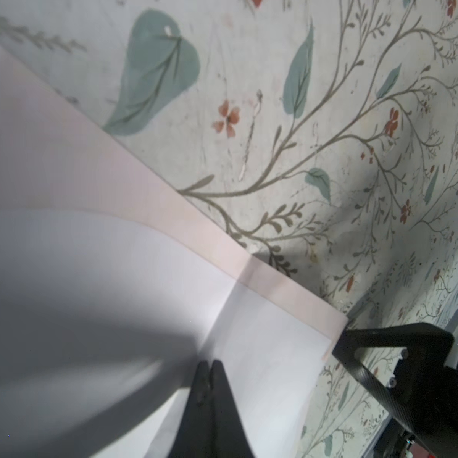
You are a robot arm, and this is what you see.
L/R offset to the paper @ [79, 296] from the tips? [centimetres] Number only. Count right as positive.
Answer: -3.3
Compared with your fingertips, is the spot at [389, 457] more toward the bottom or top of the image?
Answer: bottom
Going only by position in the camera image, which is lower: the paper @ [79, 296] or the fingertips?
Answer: the fingertips
